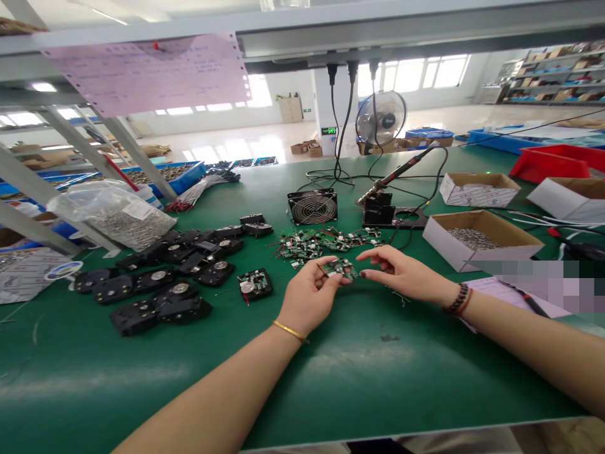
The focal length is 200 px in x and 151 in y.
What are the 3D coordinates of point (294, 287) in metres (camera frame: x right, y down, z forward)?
(-0.011, 0.111, 0.284)

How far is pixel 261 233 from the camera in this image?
1.712 feet

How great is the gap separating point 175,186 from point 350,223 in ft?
2.343

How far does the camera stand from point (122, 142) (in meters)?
0.629

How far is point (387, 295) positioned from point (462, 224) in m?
0.277

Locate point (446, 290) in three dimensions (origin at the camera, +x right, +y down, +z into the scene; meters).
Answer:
(0.183, 0.107, 0.248)

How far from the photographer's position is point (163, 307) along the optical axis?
0.332 meters

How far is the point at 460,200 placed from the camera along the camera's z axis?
535 millimetres

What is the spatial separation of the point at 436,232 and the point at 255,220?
42.8 centimetres

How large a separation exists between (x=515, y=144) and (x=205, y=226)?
53.02 inches

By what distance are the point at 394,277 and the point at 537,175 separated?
75.3 cm

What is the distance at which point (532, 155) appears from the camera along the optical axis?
0.580 meters

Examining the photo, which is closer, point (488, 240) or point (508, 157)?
point (488, 240)

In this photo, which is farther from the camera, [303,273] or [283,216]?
[283,216]

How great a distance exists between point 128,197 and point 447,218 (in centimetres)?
75.5

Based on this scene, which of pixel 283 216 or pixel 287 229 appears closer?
pixel 287 229

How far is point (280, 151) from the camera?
7.599 meters

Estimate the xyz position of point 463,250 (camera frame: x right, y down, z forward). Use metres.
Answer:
(0.274, 0.053, 0.330)

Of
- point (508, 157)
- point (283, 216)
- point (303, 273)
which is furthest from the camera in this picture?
point (508, 157)

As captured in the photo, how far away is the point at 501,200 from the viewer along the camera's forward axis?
50.0cm

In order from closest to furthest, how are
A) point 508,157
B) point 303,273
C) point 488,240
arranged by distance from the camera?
point 303,273, point 488,240, point 508,157

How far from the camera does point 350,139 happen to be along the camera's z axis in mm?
3178

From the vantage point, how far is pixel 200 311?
34.3 cm
